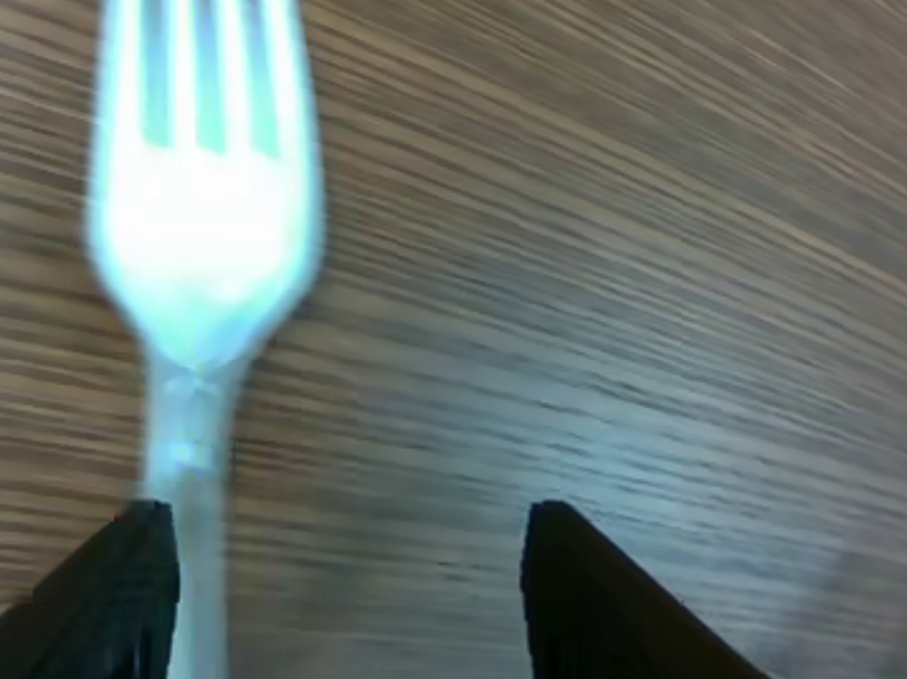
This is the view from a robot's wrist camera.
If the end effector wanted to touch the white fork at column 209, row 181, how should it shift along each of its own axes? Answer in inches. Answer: Left: 0.8 inches, up: 1.3 inches, forward: 1.3 inches.
